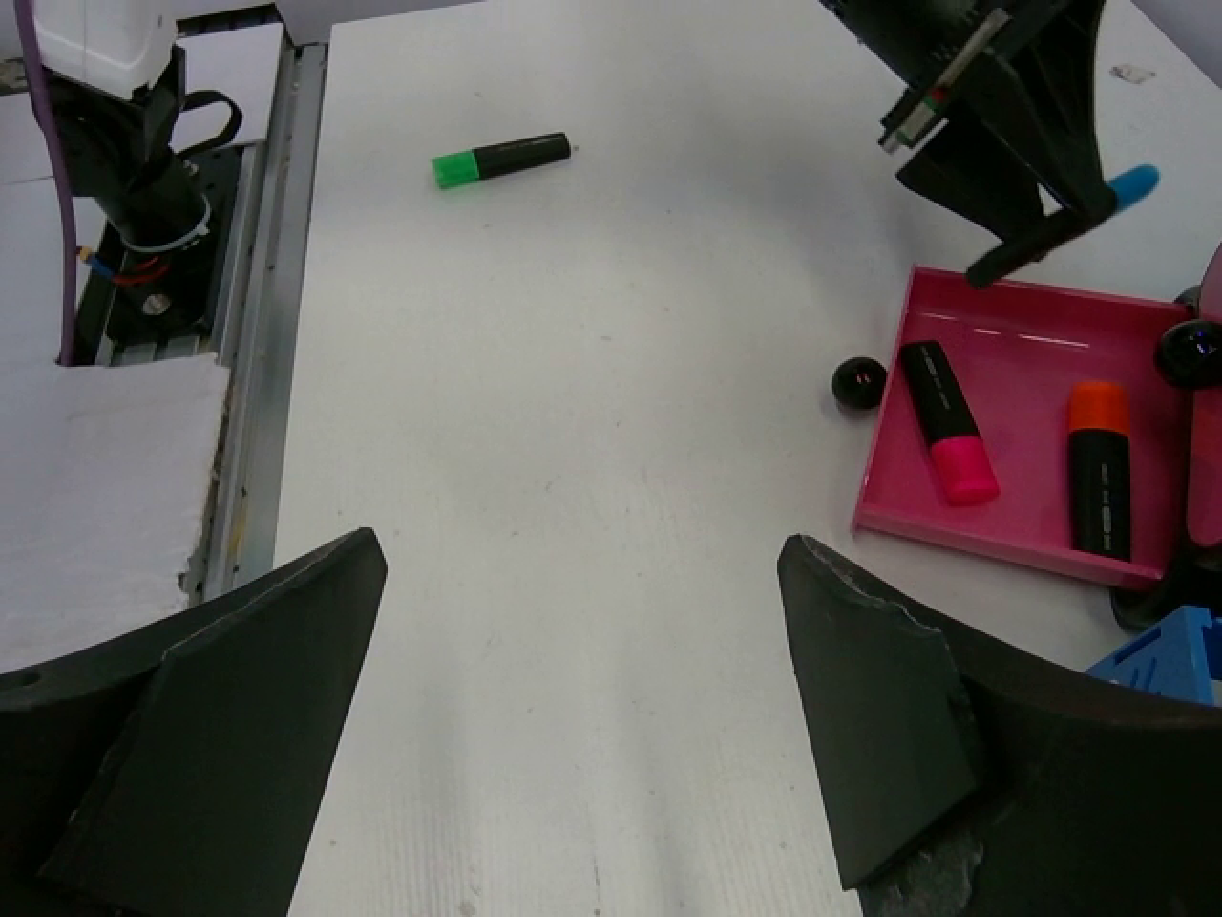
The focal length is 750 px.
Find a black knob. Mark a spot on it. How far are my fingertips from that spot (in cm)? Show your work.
Where the fingertips would meet: pixel (579, 553), depth ≈ 14.9 cm
Black knob: pixel (860, 383), depth ≈ 40.6 cm
Ahead = object depth - fingertip depth = 40.6 - 14.9 = 25.7 cm
Right of the fingertips ≈ 14.2 cm
Down from the fingertips ≈ -6.4 cm
Total distance = √(ahead² + right² + down²) = √(25.7² + 14.2² + (-6.4)²) = 30.1 cm
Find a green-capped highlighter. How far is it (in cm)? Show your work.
Position in the image: (501, 159)
Opposite edges: (435, 175), (568, 141)
Apparent size = √((568 - 435)² + (175 - 141)²) = 137 px
Actual size ≈ 10.4 cm
Depth = focal length · actual size / apparent size = 750 · 10.4 / 137 = 56.9 cm
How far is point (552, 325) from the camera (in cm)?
48.5
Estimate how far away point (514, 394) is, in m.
0.46
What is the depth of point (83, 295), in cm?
53.8
